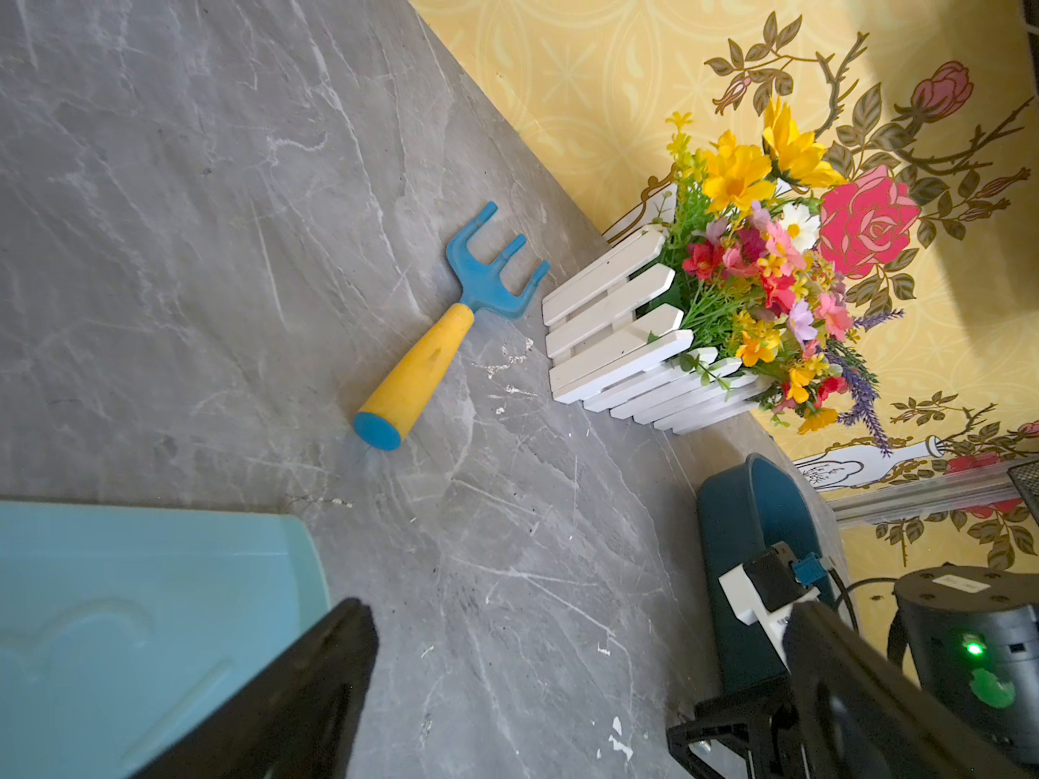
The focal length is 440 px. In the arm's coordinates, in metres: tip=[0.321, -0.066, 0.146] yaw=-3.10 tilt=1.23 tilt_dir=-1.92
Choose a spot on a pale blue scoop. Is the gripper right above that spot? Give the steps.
Pale blue scoop: pixel (114, 593)
Where the gripper would land: (322, 654)
Gap right in the picture ≈ -0.070 m
Gap up in the picture ≈ 0.013 m
Picture right, in the arm's axes = (cos(yaw), sin(yaw)) = (cos(-3.10), sin(-3.10)) = (-0.999, -0.042)
Picture up, in the arm's axes = (-sin(yaw), cos(yaw)) = (0.042, -0.999)
Move = gap right × picture right + gap up × picture up = -0.070 × (-0.999, -0.042) + 0.013 × (0.042, -0.999) = (0.070, -0.010) m
Goal = tip + move = (0.321, -0.066) + (0.070, -0.010) = (0.391, -0.076) m
Length of the move = √(0.070² + (-0.010)²) = 0.071 m
Lined up (within 0.02 m)? 0.071 ≥ 0.02, so no
